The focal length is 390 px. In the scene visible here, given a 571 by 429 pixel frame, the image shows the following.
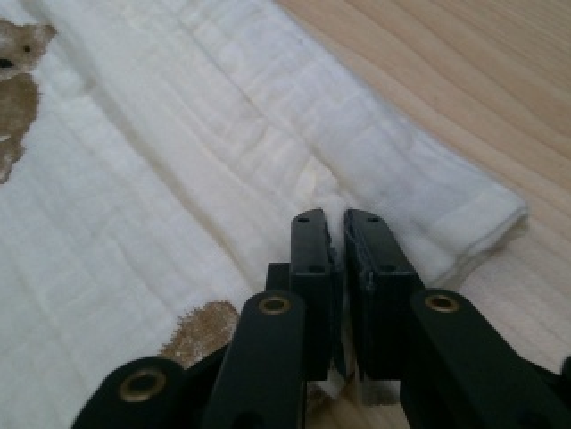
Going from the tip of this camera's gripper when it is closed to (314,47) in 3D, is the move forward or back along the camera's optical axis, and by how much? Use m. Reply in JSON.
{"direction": "forward", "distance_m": 0.031}

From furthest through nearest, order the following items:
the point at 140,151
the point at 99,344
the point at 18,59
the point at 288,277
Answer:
the point at 18,59, the point at 140,151, the point at 99,344, the point at 288,277

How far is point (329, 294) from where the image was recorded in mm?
74

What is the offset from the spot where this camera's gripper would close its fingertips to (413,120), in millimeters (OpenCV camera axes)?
(30, -39, 20)

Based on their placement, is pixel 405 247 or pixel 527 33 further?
pixel 527 33

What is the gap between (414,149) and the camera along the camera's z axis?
0.360ft

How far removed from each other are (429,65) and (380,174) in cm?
6.5

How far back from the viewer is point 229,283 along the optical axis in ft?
0.326

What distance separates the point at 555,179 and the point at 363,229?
78 mm

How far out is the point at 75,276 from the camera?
0.123m

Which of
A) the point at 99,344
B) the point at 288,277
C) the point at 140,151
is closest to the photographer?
the point at 288,277

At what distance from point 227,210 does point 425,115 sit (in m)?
0.078

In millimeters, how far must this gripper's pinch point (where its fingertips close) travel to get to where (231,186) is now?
33

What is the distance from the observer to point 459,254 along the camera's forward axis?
92 millimetres

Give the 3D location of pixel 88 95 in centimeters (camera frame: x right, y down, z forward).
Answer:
(-7.6, -4.6, 15.3)

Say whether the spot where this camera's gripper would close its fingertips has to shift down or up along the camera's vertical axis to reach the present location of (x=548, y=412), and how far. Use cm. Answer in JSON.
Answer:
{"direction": "down", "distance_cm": 1.7}

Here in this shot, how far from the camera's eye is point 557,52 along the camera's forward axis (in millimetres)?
141

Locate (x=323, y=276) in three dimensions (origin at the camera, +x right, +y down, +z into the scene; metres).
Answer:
(0.007, 0.012, 0.074)

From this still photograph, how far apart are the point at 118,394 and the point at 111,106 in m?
0.123

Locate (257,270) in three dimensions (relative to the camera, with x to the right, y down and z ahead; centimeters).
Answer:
(-0.7, 1.4, 9.8)

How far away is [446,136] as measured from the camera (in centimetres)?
13.1

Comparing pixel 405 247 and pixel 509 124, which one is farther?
pixel 509 124

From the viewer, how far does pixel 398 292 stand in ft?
0.236

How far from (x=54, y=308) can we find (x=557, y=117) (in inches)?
6.93

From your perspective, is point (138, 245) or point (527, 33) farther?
point (527, 33)

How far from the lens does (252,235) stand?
0.104 m

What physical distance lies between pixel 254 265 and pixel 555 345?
0.084 metres
